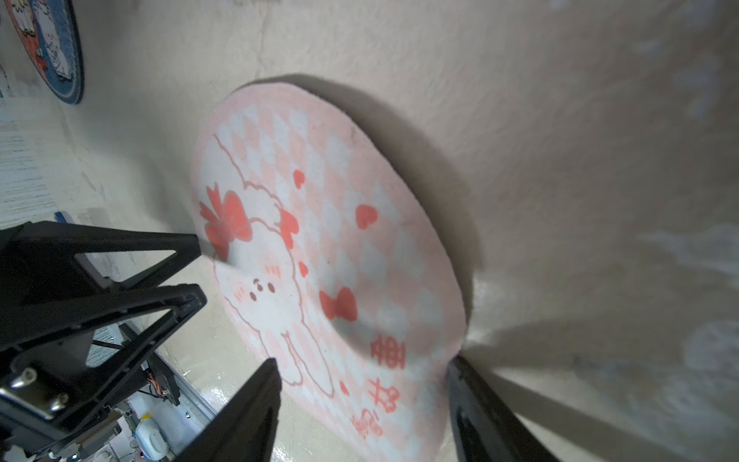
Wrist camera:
- jaw alignment to the pink coaster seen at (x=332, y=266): 1 centimeter left, then 3 centimeters up
